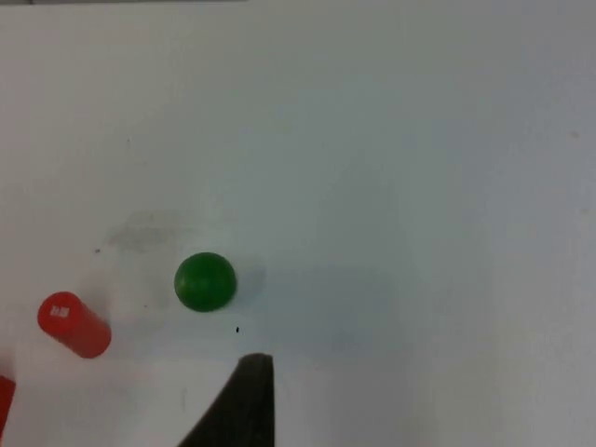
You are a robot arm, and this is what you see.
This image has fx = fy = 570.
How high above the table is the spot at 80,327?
2.0 inches.
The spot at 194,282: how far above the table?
1.4 inches.
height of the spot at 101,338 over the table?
0.6 inches.
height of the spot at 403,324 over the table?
0.0 inches.
